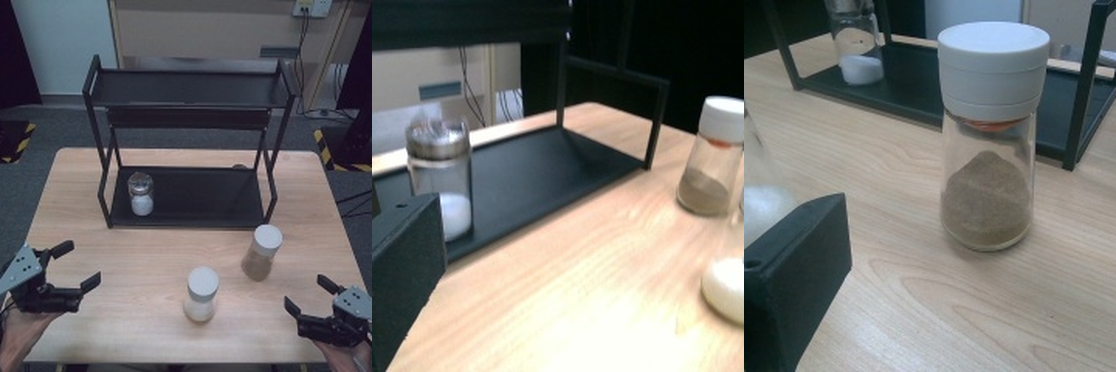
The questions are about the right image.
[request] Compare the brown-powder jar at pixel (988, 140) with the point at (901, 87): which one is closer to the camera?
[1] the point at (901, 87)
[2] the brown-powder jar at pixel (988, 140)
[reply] [2] the brown-powder jar at pixel (988, 140)
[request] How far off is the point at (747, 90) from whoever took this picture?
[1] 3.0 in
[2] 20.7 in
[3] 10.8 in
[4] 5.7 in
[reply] [2] 20.7 in
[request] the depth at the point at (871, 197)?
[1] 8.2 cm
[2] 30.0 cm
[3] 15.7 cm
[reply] [2] 30.0 cm
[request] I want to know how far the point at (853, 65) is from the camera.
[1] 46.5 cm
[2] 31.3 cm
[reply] [1] 46.5 cm
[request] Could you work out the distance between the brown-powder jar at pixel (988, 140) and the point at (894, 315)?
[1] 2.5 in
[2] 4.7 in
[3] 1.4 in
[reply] [2] 4.7 in
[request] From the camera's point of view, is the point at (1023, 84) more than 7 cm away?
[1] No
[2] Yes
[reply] [2] Yes
